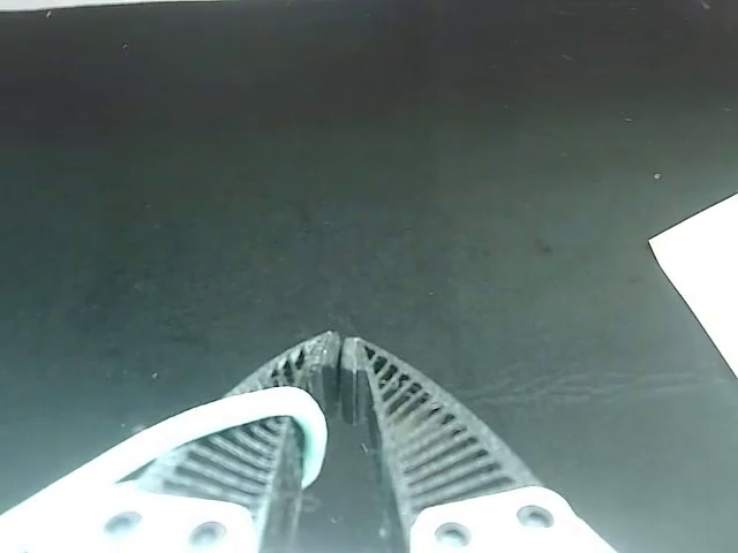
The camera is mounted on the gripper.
From the lens, pixel (284, 252) is about 353 millimetres away.
Measured from the camera, pixel (607, 183) is 373 millimetres away.
Pixel (236, 211) sits 363 millimetres from the camera.
Along the camera's viewing axis, pixel (73, 173) is 370 millimetres out.
Along the camera's viewing axis, pixel (653, 349) is 341 millimetres out.
Pixel (135, 210) has a depth from the camera of 362 millimetres.
